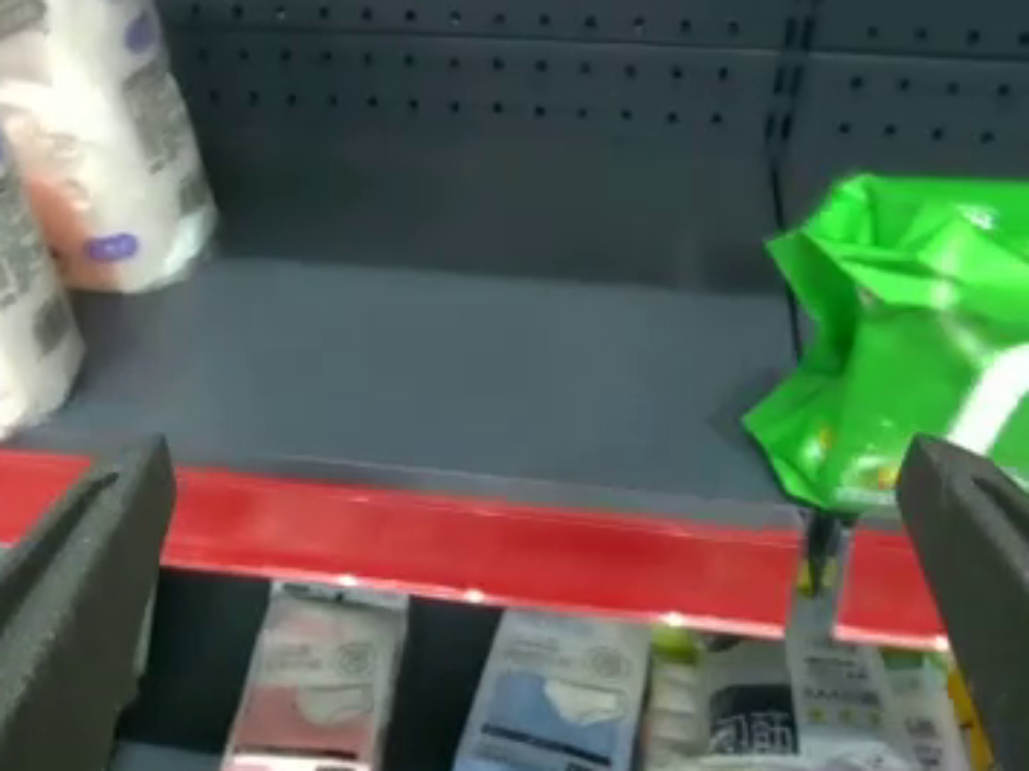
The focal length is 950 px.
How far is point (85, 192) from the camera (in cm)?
39.3
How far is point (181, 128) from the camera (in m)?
0.414
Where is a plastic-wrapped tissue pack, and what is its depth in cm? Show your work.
Pixel: (302, 760)
Edges: (244, 694), (386, 722)
Span in pixels = sqrt((386 - 244)^2 + (722 - 694)^2) = 145 px
Real span ≈ 11.3 cm
Depth = focal length * real span / span in pixels = 950 * 11.3 / 145 = 74.0 cm
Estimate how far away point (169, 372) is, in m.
0.380
